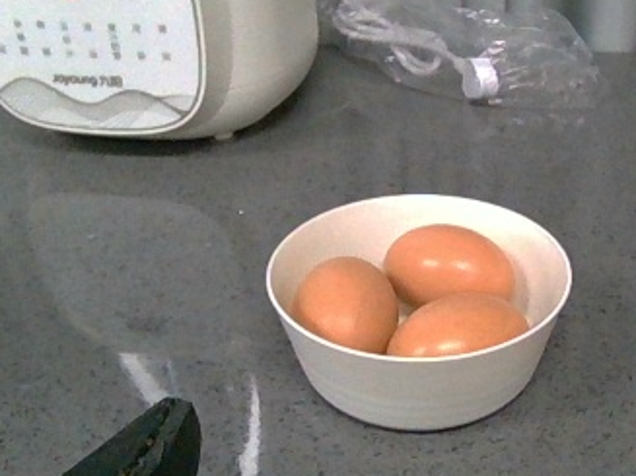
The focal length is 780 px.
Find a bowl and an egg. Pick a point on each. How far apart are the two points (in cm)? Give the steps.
Bowl: at (405, 393), depth ≈ 26.8 cm
Egg: at (345, 304), depth ≈ 29.4 cm
Offset across the image ≈ 3.8 cm
Depth offset = 29.4 − 26.8 = 2.6 cm
Straight-line distance = √(offset across the image² + depth offset²) = √(3.8² + 2.6²) = 4.6 cm
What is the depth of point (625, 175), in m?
0.48
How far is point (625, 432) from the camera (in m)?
0.29
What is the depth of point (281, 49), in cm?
51.1
